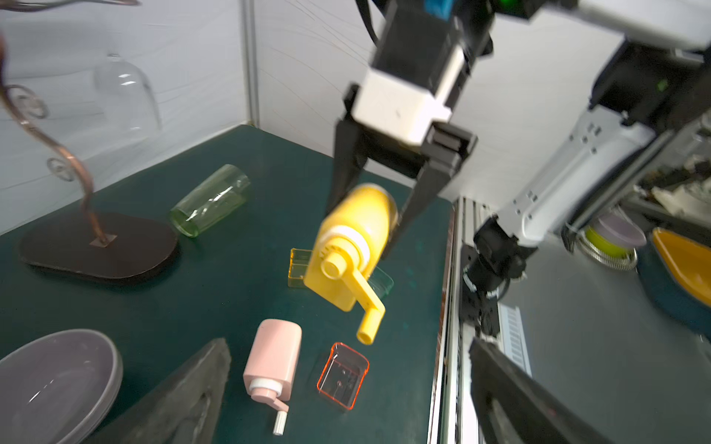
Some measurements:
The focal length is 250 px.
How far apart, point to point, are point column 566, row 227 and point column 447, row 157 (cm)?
71.7 cm
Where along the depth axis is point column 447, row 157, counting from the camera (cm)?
16.8 cm
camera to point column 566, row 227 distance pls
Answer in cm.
66.7 cm
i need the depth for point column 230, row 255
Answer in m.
0.460 m
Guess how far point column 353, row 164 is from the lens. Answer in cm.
20.0 cm
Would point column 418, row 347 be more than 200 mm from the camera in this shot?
yep
